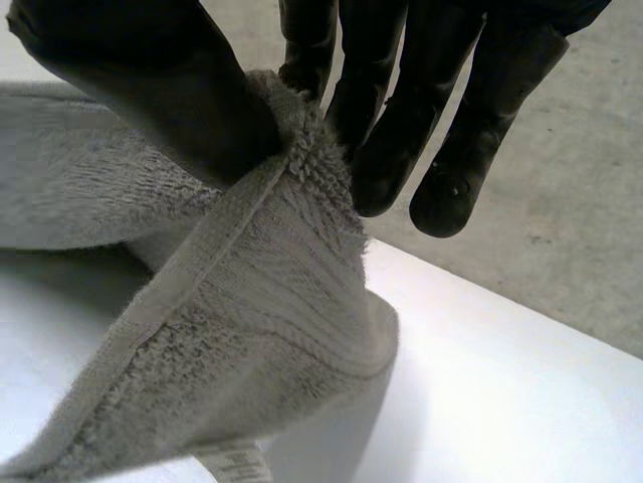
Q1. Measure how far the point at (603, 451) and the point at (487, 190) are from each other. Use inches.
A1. 14.5 in

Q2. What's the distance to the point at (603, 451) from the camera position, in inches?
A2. 16.4 in

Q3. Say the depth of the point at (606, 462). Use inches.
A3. 16.0 in

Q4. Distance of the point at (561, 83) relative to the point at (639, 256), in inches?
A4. 10.7 in

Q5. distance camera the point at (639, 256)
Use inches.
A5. 22.2 in

